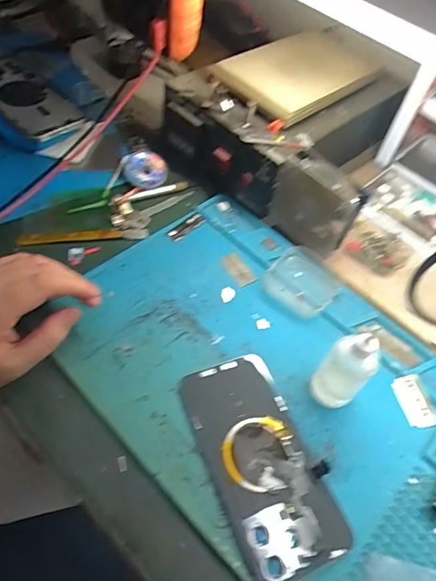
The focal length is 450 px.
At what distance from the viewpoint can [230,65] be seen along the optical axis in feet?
1.569

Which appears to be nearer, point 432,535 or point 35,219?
point 432,535

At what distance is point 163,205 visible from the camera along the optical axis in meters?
0.484

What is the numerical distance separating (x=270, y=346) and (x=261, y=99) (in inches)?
9.42

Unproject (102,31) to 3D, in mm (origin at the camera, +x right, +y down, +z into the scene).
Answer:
(-131, -294, 501)

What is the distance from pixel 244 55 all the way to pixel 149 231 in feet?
0.737

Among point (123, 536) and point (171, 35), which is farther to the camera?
point (171, 35)

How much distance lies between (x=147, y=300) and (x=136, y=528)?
0.184 meters

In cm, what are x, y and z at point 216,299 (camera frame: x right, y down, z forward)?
(-0.1, 0.8, 41.9)

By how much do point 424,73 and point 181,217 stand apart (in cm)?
29.6

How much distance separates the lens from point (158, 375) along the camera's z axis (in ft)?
1.200

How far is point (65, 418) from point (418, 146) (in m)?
0.553

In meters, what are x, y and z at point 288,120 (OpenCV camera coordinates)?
(0.069, -0.166, 0.433)

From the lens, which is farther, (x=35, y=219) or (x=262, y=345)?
(x=35, y=219)

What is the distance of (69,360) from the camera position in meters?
0.359

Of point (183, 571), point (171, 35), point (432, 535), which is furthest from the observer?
point (171, 35)

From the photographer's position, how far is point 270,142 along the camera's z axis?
0.425 m

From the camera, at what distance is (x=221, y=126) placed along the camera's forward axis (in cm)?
44.5

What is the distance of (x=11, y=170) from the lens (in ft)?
1.637

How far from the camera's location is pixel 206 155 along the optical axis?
48.4 centimetres

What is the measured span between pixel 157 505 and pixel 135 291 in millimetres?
181

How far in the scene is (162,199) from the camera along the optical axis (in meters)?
0.488

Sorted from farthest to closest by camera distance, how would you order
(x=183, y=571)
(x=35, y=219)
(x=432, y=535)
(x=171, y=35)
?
(x=35, y=219) > (x=171, y=35) > (x=432, y=535) > (x=183, y=571)
